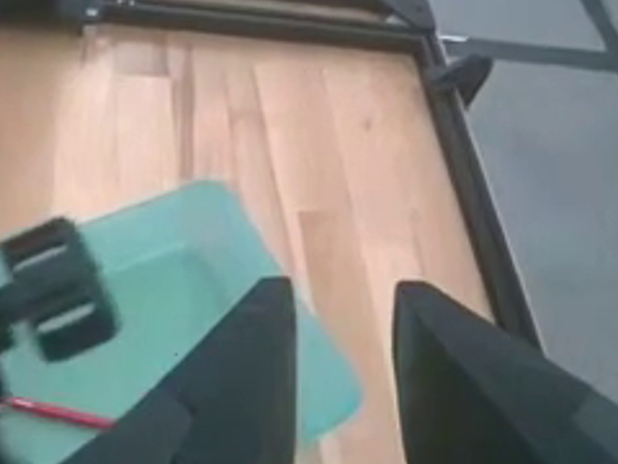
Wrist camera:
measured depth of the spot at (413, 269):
0.680 meters
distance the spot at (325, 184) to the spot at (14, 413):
0.311 meters
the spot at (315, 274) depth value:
0.646 meters
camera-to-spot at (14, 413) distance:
0.516 meters
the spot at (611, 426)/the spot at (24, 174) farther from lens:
the spot at (24, 174)
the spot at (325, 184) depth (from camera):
0.701 meters
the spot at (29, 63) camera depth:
0.676 meters
